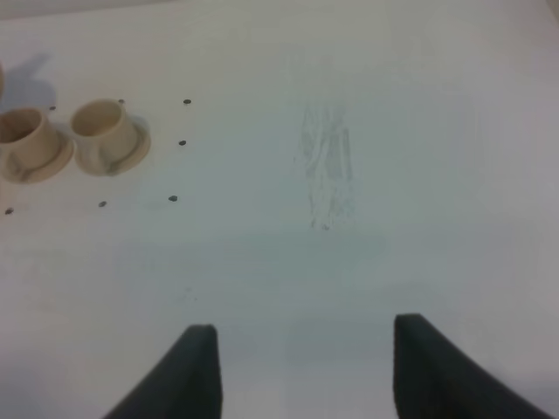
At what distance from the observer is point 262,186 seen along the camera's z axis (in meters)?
0.472

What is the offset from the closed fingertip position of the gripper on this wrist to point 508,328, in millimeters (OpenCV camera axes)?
(44, -6, -9)

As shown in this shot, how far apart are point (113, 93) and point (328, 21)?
26.4 cm

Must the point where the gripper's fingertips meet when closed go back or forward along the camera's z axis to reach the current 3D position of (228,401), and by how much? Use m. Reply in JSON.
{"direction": "forward", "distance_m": 0.227}

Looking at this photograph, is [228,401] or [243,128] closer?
[228,401]

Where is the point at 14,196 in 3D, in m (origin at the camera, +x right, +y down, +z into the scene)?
(-0.245, -0.015, 0.494)

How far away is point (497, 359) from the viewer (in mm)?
347

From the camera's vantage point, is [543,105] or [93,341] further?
[543,105]

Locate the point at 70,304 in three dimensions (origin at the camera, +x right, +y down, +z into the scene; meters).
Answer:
(-0.161, 0.071, 0.412)

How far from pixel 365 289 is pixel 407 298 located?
3.1 cm

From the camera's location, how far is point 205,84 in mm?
577

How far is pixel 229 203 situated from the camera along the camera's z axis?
462mm

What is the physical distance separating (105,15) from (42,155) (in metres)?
0.286

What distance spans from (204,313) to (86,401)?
294 mm

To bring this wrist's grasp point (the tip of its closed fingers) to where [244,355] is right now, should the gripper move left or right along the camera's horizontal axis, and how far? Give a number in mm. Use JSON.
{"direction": "left", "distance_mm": 28}

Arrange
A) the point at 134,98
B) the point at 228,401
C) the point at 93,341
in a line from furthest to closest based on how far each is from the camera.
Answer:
the point at 134,98, the point at 228,401, the point at 93,341

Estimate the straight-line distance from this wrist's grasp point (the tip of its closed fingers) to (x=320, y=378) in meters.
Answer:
0.248

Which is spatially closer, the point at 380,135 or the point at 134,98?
the point at 380,135

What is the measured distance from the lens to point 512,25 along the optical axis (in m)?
0.585

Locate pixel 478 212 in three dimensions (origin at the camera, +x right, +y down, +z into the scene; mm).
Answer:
(162, 0, 429)

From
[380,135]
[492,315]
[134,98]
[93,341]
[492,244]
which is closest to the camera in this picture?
[93,341]

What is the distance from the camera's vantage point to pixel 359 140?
49.6 centimetres

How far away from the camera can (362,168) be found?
473mm

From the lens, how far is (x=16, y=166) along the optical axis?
0.487 meters

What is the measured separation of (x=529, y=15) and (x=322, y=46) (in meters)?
0.233

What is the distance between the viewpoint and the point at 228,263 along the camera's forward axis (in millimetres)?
421

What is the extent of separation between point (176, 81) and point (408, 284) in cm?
34.6
